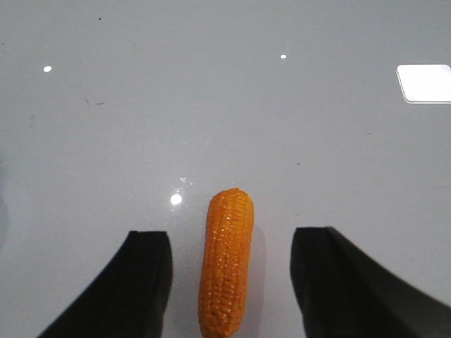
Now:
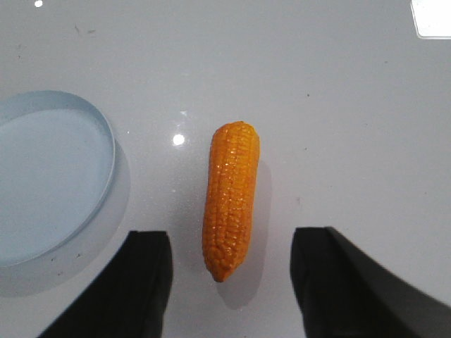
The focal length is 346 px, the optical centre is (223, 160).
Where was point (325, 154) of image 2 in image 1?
[316, 220]
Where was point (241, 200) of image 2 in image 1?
[236, 265]
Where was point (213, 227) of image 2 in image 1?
[209, 293]
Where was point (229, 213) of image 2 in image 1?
[224, 279]
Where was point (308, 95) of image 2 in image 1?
[298, 164]
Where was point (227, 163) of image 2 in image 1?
[223, 229]
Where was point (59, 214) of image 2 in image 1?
[58, 279]
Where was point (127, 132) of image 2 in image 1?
[129, 198]
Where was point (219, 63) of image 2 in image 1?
[216, 134]
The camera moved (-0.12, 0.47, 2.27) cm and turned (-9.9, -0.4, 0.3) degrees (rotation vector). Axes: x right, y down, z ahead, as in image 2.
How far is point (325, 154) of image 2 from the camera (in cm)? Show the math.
In image 1: (316, 220)
Lens distortion: small
Corrected for the turn = (316, 220) rotated by (9.9, 0.4, -0.3) degrees = (317, 159)
Shift in x = 317 - 325 = -8 px, too small to triangulate
Depth ≈ 33.3 cm
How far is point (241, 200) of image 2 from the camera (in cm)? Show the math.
In image 1: (236, 265)
Lens distortion: small
Corrected for the turn = (236, 265) rotated by (9.9, 0.4, -0.3) degrees = (238, 202)
Shift in x = 238 - 241 = -3 px, too small to triangulate
Depth ≈ 27.5 cm
